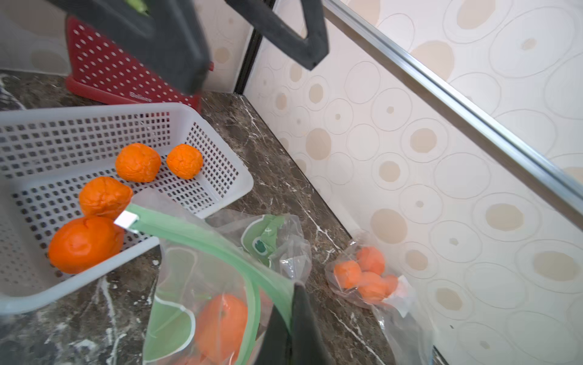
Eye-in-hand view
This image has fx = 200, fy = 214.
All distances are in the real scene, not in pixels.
| point (x=383, y=163) distance from point (x=485, y=102) | 24.0cm |
| the crumpled bag seen at (x=271, y=240) z-depth | 44.5cm |
| camera distance point (x=52, y=73) minus point (x=63, y=212) | 14.8cm |
| point (x=89, y=205) distance from lens | 30.6cm |
